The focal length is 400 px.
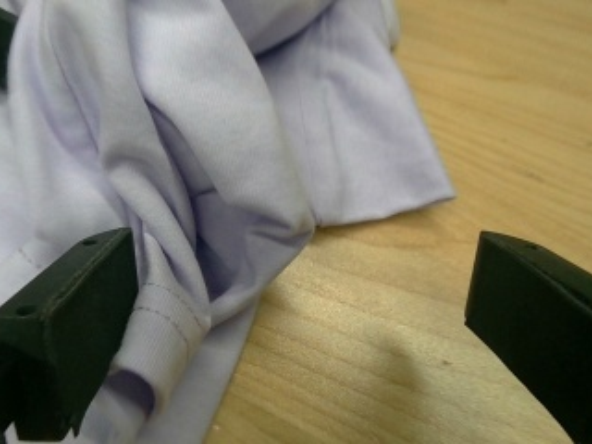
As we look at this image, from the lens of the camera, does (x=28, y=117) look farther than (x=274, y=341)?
No

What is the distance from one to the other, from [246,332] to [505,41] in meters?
0.188

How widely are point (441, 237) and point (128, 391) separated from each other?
108mm

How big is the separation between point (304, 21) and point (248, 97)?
93 mm

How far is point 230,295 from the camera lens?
108mm

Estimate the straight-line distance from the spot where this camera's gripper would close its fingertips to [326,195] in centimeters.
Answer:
3.5

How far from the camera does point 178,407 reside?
0.307ft

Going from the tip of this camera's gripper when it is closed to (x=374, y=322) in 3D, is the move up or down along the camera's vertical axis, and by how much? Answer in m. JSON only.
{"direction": "down", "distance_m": 0.024}

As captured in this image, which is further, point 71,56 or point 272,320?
point 272,320

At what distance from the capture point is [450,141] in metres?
0.165

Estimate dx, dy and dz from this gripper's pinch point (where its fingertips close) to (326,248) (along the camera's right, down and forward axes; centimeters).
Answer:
(0.9, 0.2, 2.3)

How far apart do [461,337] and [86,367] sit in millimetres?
103

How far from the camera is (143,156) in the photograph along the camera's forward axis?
0.284ft

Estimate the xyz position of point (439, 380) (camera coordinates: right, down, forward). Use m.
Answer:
(0.040, 0.045, 0.116)

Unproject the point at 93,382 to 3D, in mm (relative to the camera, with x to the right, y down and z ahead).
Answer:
(-35, 28, 67)

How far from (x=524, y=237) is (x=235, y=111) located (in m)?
0.112

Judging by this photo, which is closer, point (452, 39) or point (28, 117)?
point (28, 117)

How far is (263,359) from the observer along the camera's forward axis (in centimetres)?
11.5

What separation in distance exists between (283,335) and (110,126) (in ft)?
0.243

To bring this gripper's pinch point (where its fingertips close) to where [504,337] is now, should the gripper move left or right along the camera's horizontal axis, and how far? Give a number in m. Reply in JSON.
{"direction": "right", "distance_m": 0.040}

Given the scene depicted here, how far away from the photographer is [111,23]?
0.272 ft

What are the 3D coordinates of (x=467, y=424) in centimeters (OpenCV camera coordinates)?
(4.6, 5.4, 11.1)

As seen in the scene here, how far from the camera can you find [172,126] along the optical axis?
8.8 cm

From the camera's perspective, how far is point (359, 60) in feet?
0.532

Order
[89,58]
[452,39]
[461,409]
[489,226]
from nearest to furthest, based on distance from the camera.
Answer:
[89,58] → [461,409] → [489,226] → [452,39]

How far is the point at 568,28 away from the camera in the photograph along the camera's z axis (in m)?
0.212

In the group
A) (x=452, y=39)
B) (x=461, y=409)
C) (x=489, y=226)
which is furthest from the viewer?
(x=452, y=39)
